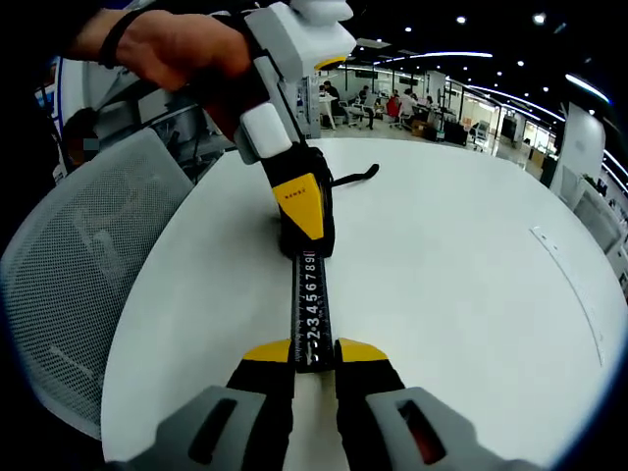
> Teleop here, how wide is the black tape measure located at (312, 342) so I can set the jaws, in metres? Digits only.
0.022
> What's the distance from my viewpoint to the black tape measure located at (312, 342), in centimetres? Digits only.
11.2
